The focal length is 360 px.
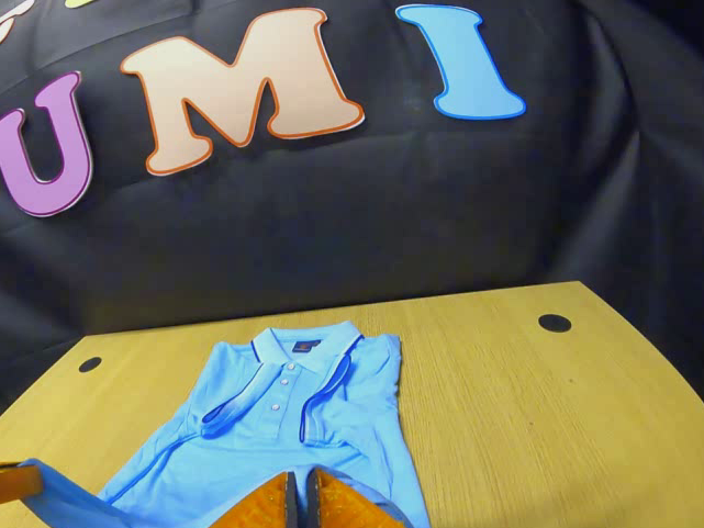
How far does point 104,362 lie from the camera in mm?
537

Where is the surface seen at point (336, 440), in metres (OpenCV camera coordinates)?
(-0.011, 0.205, 0.320)

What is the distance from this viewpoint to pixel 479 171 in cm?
55.2

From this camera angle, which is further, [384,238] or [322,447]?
[384,238]

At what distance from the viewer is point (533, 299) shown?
582mm

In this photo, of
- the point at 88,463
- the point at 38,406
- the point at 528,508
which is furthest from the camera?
the point at 38,406

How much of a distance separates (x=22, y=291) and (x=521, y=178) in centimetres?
100.6

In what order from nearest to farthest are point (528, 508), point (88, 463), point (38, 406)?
point (528, 508) → point (88, 463) → point (38, 406)

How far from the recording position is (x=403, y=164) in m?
0.544

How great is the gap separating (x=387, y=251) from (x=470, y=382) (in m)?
0.287

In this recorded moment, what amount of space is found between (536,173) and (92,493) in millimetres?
864

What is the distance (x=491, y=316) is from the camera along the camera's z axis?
21.34 inches

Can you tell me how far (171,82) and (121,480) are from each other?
64.9 cm

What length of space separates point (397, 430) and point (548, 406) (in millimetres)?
187

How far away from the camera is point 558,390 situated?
0.353 metres

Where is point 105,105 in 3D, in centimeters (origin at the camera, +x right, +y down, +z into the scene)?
(-39.1, -33.7, 43.4)

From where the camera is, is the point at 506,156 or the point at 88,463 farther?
the point at 506,156

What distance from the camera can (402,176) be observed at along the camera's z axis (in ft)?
1.806

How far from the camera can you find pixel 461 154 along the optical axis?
54.1cm

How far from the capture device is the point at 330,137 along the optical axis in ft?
1.714

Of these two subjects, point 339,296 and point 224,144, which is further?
point 339,296

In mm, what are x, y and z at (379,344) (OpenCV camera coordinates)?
(39, 123, 470)

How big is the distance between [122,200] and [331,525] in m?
0.629
